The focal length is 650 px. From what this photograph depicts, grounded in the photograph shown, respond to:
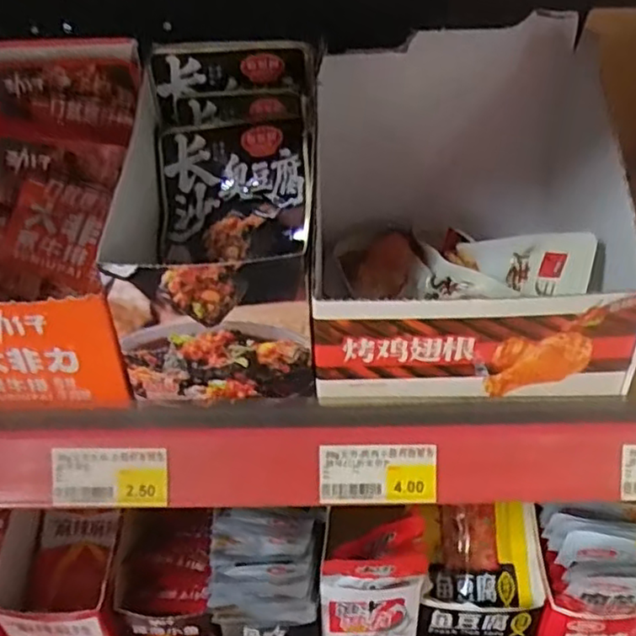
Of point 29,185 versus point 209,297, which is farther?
point 29,185

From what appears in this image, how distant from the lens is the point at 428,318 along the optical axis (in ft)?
1.033

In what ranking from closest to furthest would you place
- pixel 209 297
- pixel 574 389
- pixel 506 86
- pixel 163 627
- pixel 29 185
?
pixel 209 297
pixel 574 389
pixel 29 185
pixel 506 86
pixel 163 627

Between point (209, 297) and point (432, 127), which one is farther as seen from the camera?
point (432, 127)

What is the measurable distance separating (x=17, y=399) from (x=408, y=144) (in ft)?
0.925

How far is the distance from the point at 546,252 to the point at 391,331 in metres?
0.114

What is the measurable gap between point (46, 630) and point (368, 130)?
411 mm

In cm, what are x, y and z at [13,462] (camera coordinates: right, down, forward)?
(-16.1, 7.6, 34.6)

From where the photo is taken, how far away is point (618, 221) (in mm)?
336

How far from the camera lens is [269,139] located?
370 mm

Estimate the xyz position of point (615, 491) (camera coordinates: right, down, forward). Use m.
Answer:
(0.155, 0.090, 0.332)

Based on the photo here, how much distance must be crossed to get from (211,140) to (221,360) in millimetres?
134

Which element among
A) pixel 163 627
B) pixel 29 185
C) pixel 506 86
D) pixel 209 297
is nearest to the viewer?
pixel 209 297

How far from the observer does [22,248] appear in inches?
14.64

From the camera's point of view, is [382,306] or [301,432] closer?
[382,306]

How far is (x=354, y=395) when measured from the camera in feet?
1.126

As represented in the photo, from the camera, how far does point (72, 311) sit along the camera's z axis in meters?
0.313

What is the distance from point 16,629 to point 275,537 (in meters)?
0.197

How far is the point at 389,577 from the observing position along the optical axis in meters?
0.421

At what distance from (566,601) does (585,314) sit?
8.90 inches

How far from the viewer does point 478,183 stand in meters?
0.446

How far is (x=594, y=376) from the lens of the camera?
33.6cm

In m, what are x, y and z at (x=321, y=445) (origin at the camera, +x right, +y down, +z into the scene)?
(0.002, 0.067, 0.339)
